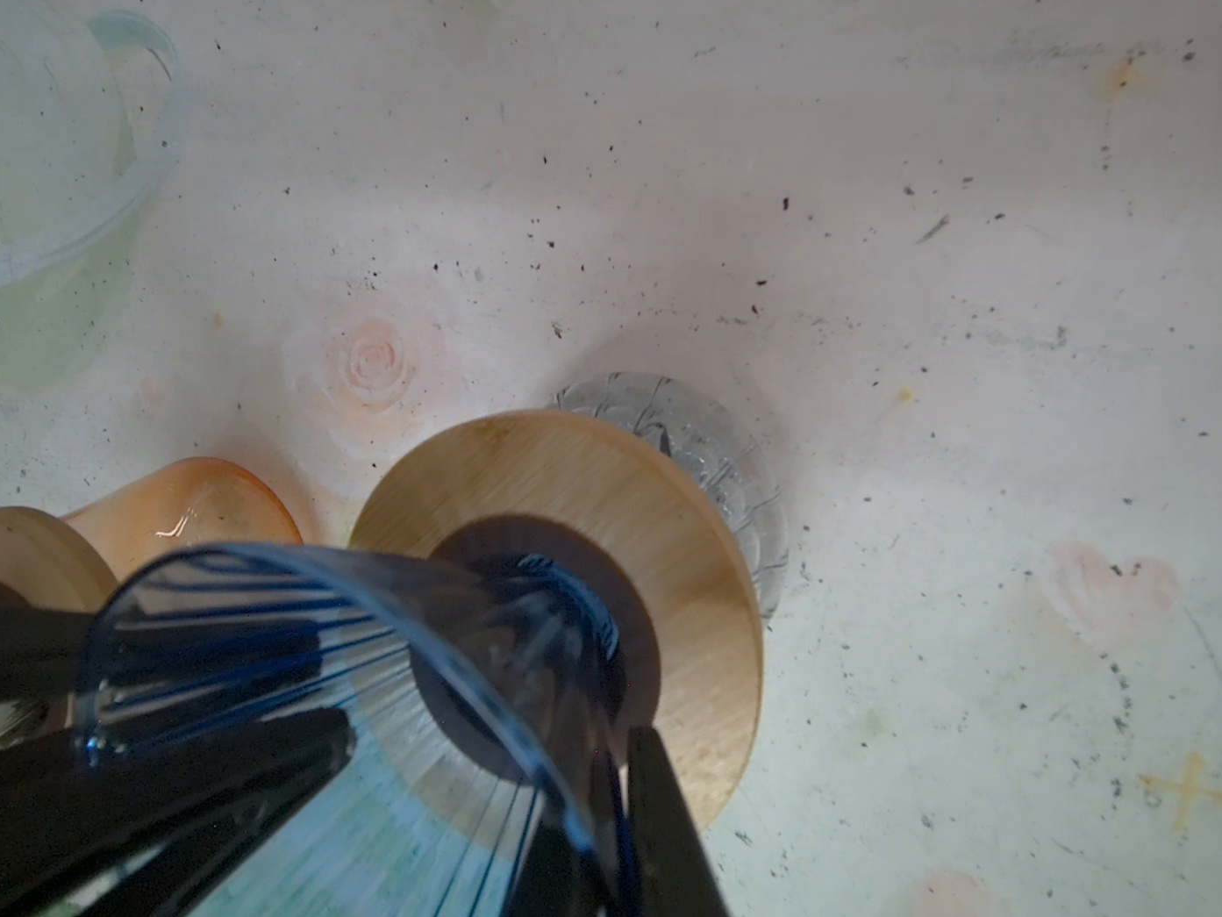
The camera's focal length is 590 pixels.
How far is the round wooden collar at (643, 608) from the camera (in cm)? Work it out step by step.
Real size ≈ 8.5 cm
Opposite edges: (431, 437), (760, 703)
Size in the image = √((760 − 431)² + (703 − 437)²) = 423 px
Distance = focal length × real size / size in the image = 590 × 8.5 / 423 = 11.9 cm
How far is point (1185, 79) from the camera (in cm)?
16.9
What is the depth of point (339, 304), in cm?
26.1
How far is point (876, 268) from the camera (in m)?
0.20
